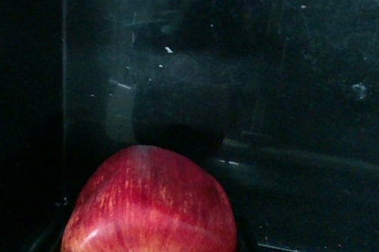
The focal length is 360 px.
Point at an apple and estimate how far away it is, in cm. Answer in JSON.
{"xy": [148, 235], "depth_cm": 11.7}
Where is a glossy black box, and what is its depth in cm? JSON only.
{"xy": [320, 55], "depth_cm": 17.1}
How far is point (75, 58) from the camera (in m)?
0.187
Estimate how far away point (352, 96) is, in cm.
17.7
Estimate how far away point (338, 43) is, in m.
0.168
